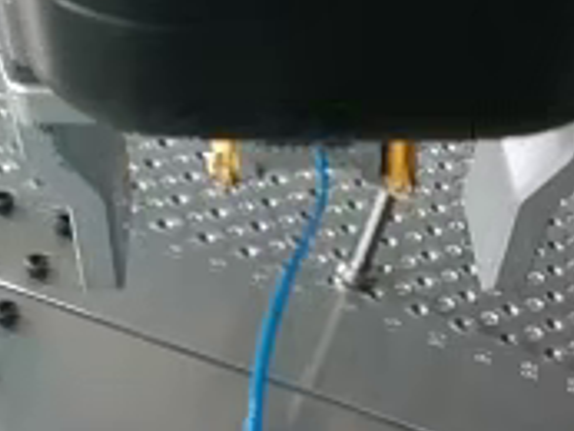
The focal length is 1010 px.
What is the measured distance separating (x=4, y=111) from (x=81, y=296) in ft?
0.442

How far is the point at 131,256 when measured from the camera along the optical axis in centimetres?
43.3

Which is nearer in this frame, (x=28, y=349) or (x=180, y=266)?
(x=28, y=349)

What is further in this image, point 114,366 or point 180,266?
point 180,266

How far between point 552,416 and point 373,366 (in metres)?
0.076

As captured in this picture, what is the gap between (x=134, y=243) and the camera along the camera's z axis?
439mm

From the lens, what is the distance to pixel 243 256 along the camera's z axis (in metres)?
0.451

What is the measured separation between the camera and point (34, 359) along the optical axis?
0.375m

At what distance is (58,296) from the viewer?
1.319ft

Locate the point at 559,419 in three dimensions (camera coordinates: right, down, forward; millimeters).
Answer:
(111, 83, 420)

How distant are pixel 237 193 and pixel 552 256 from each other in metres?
0.159

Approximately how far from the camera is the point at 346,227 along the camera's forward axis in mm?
489

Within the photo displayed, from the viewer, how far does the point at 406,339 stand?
43.6 centimetres

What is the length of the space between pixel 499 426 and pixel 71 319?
176mm

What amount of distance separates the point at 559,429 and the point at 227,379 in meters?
0.137

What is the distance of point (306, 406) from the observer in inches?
15.41

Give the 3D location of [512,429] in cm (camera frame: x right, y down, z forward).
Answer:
(9.0, 8.5, 40.9)

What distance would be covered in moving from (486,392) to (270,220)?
0.414 feet

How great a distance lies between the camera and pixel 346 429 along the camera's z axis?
0.388 m

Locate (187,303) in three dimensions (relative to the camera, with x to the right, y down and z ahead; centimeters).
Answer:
(-4.2, 3.7, 42.0)
